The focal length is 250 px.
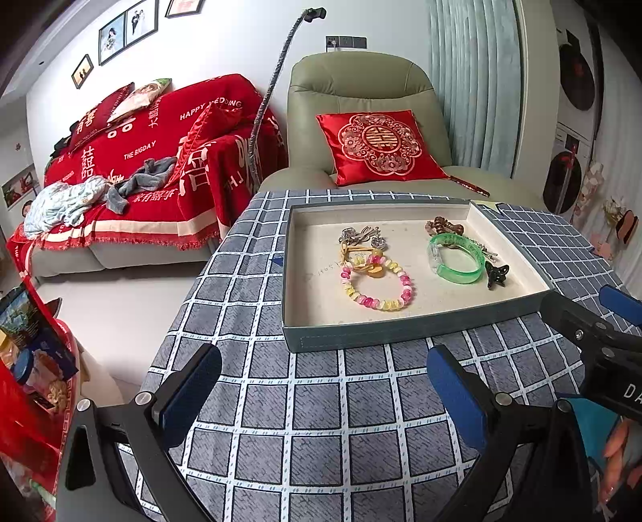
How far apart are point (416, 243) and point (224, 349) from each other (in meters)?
0.259

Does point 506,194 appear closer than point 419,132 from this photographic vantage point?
Yes

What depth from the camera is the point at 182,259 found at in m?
0.978

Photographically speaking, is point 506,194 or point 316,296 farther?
point 506,194

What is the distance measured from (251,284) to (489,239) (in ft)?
1.097

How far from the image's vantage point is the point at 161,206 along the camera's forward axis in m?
0.803

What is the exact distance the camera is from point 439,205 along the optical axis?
34.6cm

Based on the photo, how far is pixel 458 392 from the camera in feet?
0.246

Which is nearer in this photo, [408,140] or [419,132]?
[408,140]

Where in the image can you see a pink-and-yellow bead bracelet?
(378, 286)

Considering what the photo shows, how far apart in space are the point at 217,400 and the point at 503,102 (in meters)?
1.261

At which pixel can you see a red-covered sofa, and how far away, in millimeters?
[150, 137], 1097 millimeters

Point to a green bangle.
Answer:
[455, 259]

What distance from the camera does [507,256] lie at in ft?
0.882

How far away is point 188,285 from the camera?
109.2 centimetres

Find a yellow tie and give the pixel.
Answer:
[361,259]

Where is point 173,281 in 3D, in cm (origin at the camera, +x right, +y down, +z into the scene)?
(-77.7, 3.6, 111.6)

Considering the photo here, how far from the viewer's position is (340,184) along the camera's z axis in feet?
2.616

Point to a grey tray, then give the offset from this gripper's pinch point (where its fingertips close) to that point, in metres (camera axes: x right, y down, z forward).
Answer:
(401, 333), offset (0.063, 0.013, 0.060)

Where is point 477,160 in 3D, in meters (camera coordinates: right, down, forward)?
(0.736, -0.550, 0.931)

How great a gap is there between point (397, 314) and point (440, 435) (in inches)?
4.62

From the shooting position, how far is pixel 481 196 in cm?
64.9
